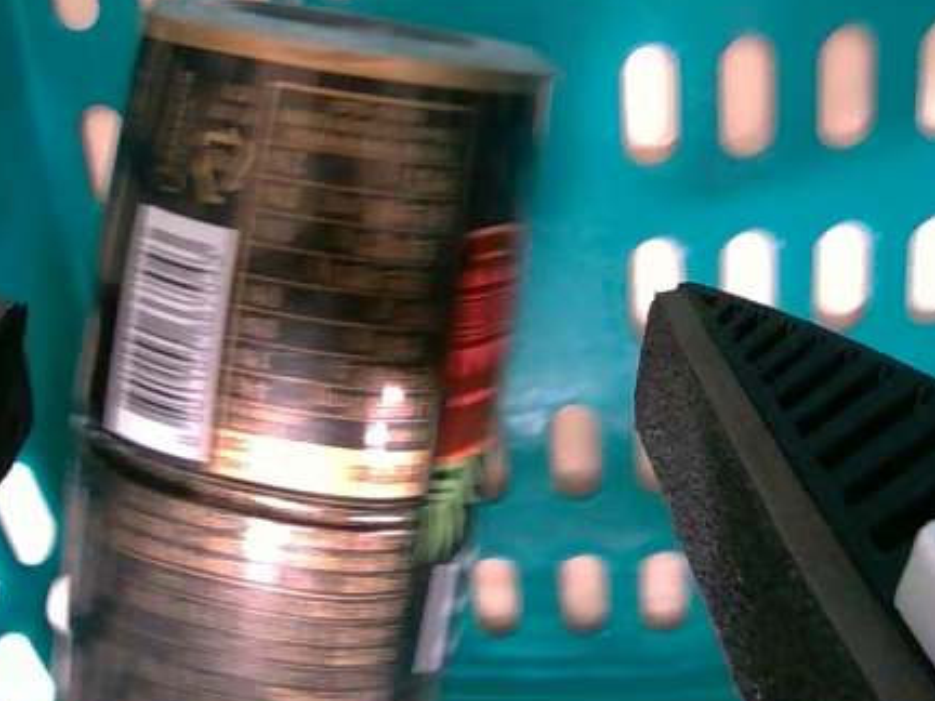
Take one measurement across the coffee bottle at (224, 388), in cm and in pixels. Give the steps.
True size ≈ 5.4 cm
Edge pixels: (81, 364), (486, 433)
Size in pixels = √((486 - 81)² + (433 - 364)²) = 411 px
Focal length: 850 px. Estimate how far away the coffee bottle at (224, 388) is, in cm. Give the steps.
Depth = focal length · true size / size in pixels = 850 · 5.4 / 411 = 11.2 cm
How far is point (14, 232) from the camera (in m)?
0.17
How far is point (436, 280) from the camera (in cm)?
10.4
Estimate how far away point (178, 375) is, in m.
0.10
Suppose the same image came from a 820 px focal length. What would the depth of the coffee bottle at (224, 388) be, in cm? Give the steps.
Depth = focal length · true size / size in pixels = 820 · 5.4 / 411 = 10.8 cm
